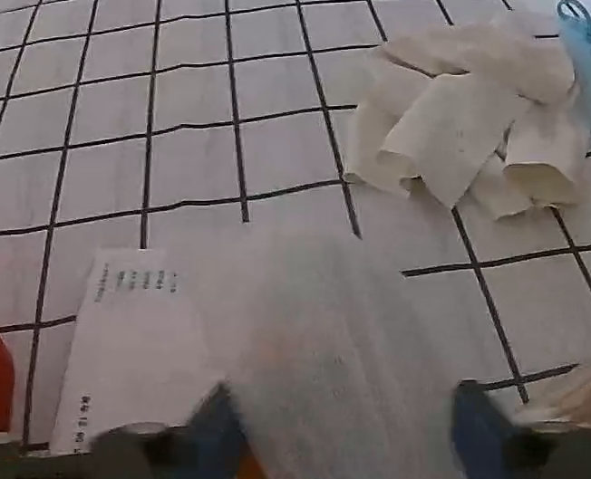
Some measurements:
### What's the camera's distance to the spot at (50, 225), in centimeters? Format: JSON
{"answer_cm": 25.1}

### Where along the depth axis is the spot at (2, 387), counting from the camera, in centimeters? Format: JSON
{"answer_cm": 19.4}

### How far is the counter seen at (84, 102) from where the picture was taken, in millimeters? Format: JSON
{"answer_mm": 301}

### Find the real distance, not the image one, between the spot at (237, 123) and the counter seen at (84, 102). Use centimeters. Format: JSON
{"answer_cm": 7.7}

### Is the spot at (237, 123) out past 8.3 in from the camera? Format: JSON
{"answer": true}

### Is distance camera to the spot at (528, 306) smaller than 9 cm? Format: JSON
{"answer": false}

